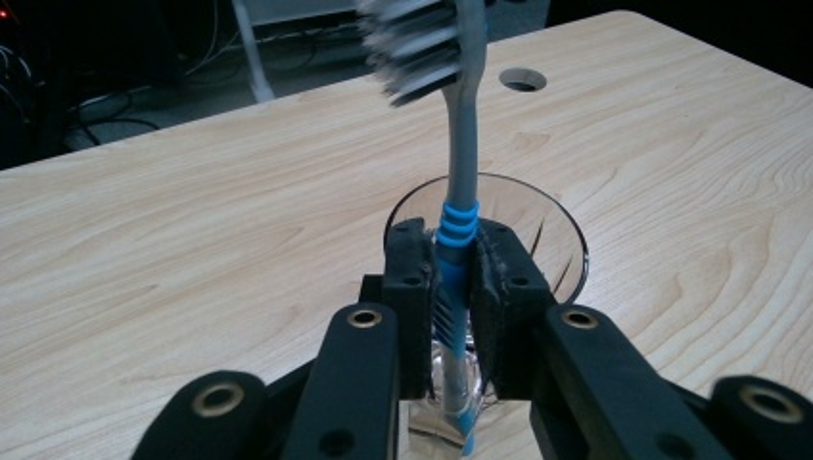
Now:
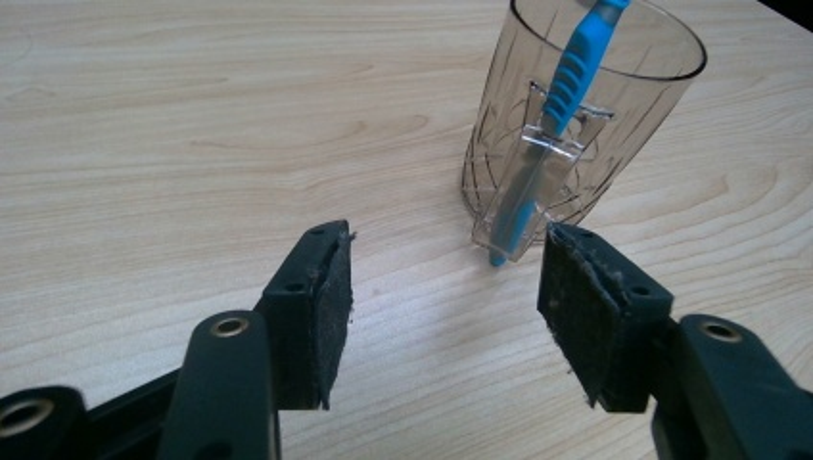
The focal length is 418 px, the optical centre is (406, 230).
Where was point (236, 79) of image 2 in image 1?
[165, 283]
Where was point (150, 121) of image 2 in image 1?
[78, 364]
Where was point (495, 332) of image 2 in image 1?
out of view
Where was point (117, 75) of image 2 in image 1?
[44, 311]
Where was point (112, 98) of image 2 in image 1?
[38, 343]
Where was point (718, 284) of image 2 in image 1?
hidden
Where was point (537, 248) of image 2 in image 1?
[486, 432]
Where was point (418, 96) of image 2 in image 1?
[351, 256]
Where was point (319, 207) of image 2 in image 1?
hidden
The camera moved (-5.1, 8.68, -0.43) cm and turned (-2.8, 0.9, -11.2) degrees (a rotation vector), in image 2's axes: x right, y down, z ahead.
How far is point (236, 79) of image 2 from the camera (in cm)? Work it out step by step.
Same point in image 1: (165, 283)
Lens distortion: small
Corrected for the turn = (165, 283) rotated by (2.8, -0.9, 11.2) degrees = (153, 214)
Disparity in y = 214 − 79 = 135 px
Pixels from centre = 214 − 230 = -16 px
Depth = (focal length × move down − pixels from centre × move ahead) / disparity = (418 × 8.68 − (-16) × (-0.43)) / 135 = (3628.24 − 6.88) / 135 = 3621.36 / 135 = 26.8 cm
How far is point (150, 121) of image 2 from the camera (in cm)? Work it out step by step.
Same point in image 1: (78, 364)
Lens distortion: small
Corrected for the turn = (78, 364) rotated by (2.8, -0.9, 11.2) degrees = (53, 277)
Disparity in y = 277 − 121 = 156 px
Pixels from centre = 277 − 230 = 47 px
Depth = (focal length × move down − pixels from centre × move ahead) / disparity = (418 × 8.68 − 47 × (-0.43)) / 156 = (3628.24 − (-20.21)) / 156 = 3648.45 / 156 = 23.4 cm
